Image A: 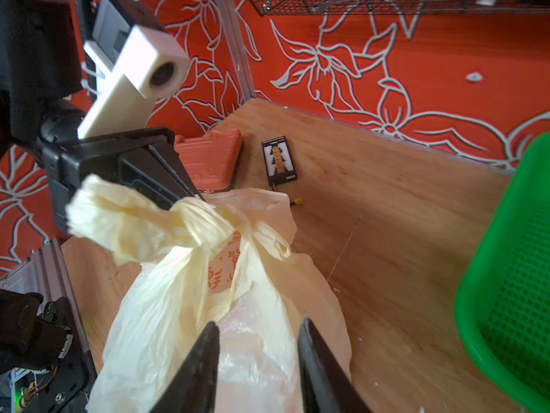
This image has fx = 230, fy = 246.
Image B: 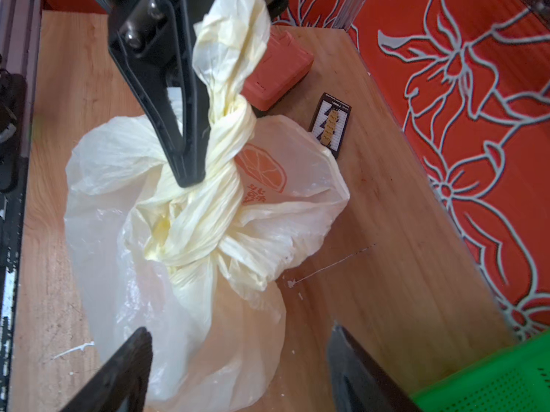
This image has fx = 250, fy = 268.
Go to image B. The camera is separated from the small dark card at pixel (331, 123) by 51 centimeters.
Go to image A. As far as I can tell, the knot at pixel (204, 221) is 13 centimeters from the camera.
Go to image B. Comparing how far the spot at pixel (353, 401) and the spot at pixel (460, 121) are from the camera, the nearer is the spot at pixel (353, 401).
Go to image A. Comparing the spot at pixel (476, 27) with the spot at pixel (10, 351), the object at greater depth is the spot at pixel (476, 27).
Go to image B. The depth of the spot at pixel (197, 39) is 10 centimeters.
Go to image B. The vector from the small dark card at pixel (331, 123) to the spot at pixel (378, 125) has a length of 15 centimeters.
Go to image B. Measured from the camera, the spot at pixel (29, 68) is 36 centimeters away.
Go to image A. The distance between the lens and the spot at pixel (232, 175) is 57 centimeters.
